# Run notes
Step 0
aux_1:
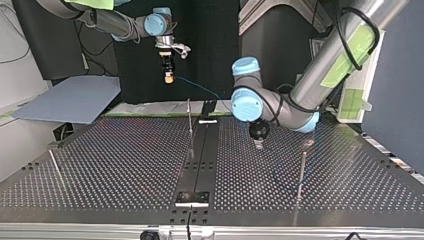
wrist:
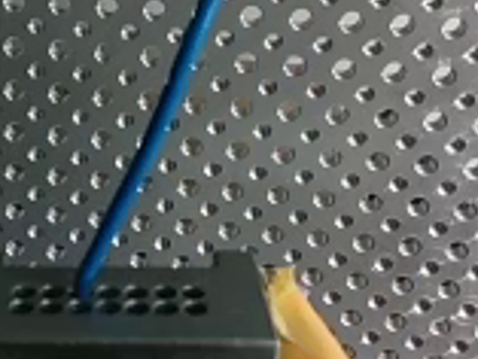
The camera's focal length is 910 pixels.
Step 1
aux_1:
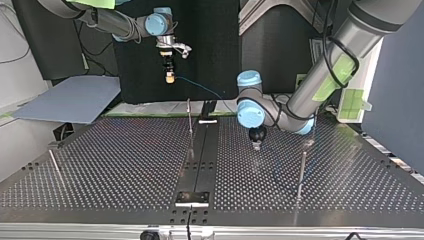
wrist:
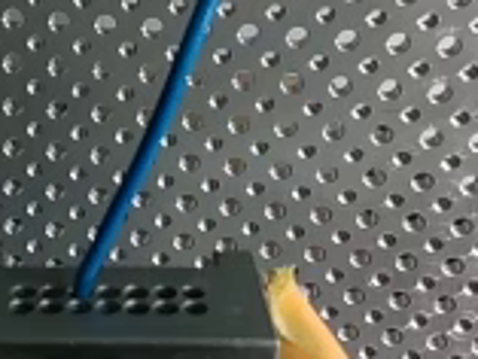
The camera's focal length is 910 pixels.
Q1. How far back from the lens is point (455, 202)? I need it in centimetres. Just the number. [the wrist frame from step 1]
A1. 41.9

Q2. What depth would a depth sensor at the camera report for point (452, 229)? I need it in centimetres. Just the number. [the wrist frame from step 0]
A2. 42.5

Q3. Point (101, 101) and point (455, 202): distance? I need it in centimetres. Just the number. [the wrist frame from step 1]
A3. 16.0

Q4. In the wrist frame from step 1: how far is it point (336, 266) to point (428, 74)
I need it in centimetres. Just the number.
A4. 9.6

